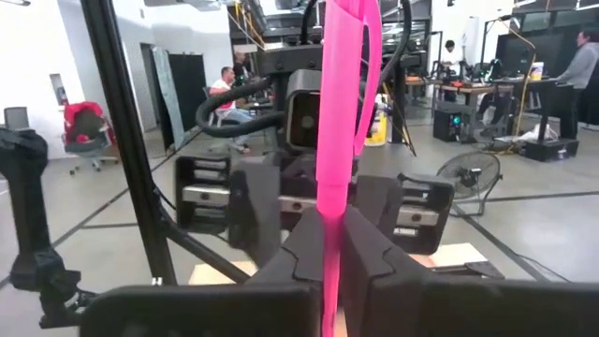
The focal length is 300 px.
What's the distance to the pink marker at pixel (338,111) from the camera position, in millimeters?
88mm
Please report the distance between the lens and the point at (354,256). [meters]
0.073m
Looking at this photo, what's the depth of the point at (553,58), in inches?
146.3in
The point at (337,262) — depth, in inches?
3.6in
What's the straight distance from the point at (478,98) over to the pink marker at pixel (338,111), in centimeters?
546.0cm
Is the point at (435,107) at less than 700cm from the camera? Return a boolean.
true
